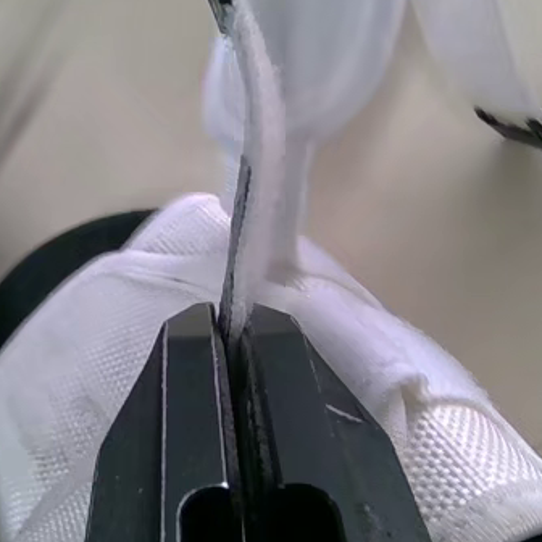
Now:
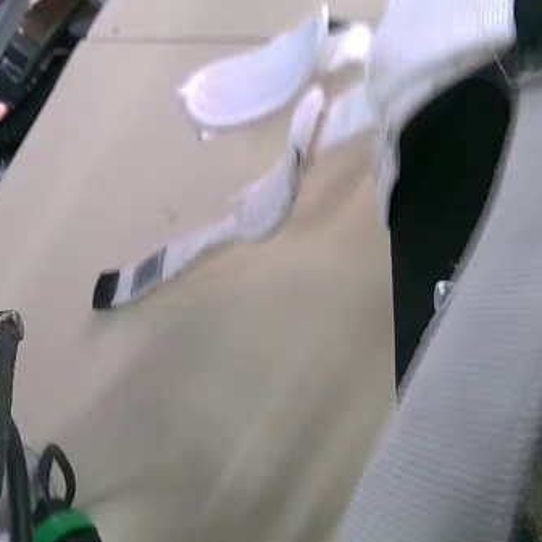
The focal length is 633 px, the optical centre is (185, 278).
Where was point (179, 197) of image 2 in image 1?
out of view
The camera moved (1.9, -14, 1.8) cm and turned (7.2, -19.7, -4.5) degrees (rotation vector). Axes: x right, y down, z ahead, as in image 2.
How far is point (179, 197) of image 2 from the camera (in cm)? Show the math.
Same point in image 1: out of view, so can't triangulate
Depth ≈ 32.9 cm
